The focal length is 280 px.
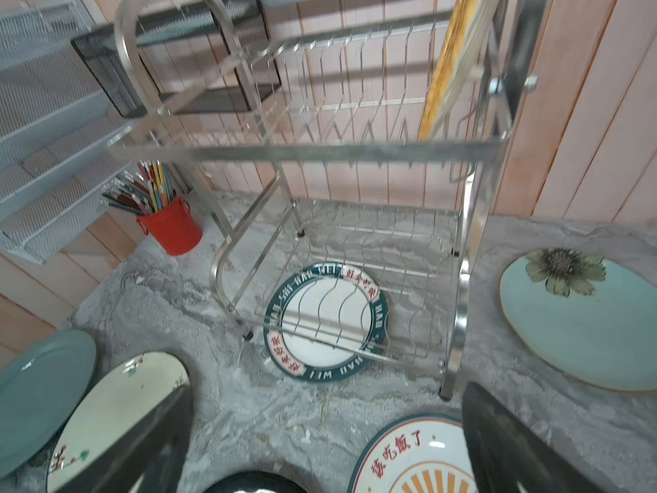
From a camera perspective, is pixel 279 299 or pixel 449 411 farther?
pixel 279 299

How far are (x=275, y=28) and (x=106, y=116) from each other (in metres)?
0.424

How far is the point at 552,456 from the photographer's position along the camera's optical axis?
6.3 centimetres

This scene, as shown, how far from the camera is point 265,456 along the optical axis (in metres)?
0.351

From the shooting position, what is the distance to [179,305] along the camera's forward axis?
54.3 centimetres

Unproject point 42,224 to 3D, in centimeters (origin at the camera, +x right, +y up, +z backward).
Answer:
(-52.6, 3.8, -50.1)

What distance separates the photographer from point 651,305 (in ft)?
1.198

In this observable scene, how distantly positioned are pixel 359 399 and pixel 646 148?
54.7 centimetres

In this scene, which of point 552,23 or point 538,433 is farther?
point 552,23

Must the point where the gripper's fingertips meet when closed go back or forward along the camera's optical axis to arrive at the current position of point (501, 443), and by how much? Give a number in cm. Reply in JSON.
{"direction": "back", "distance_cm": 2.1}

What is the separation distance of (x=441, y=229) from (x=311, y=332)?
30.8 cm

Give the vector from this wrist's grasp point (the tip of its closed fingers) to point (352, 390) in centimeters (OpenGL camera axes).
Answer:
(3.4, -13.6, -28.7)

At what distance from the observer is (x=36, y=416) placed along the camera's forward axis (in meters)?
0.445

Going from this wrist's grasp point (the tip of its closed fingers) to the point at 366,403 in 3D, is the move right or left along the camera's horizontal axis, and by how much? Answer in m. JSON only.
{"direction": "right", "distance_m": 0.052}

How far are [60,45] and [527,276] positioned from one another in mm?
866

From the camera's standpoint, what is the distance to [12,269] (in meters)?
0.547

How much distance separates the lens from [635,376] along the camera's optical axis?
333mm

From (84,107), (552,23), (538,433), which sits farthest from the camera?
(84,107)

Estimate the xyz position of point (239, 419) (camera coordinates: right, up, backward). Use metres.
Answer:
(-0.124, -0.225, -0.385)

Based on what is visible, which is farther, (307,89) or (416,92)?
(307,89)

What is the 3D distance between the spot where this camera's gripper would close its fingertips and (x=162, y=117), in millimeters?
303

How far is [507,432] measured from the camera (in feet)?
0.235

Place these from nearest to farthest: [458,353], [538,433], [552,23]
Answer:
[458,353] < [538,433] < [552,23]

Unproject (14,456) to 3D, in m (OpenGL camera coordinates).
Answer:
(-0.465, -0.292, -0.407)

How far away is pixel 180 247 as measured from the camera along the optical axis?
0.631 metres

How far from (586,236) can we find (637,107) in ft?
0.608

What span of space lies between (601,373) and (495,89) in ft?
1.221
